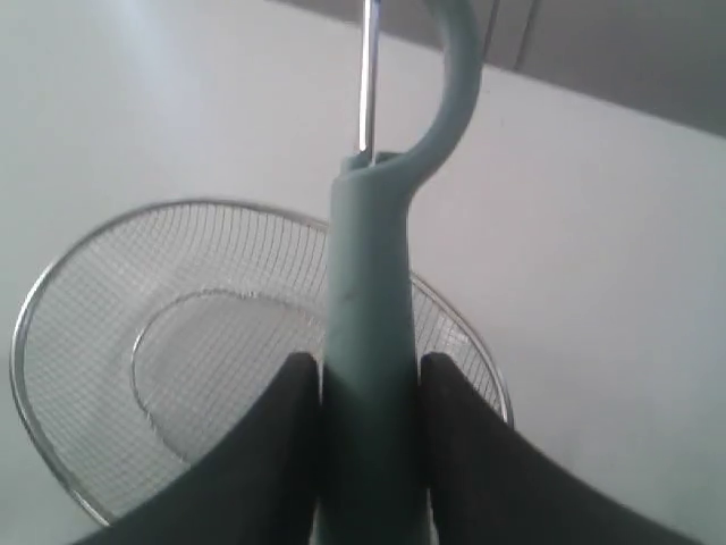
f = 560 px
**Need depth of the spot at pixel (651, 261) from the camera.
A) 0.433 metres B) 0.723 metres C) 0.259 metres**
A

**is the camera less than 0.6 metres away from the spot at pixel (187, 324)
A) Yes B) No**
A

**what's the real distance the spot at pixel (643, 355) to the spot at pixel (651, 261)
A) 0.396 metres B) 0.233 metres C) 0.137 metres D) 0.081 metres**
D

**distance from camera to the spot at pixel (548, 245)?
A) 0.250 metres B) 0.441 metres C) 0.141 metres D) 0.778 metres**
B

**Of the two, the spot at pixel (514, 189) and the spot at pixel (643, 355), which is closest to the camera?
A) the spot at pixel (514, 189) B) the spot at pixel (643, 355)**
B

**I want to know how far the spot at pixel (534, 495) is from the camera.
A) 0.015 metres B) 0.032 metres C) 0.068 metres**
C

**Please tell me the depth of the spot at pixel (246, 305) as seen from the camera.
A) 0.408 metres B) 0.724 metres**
A

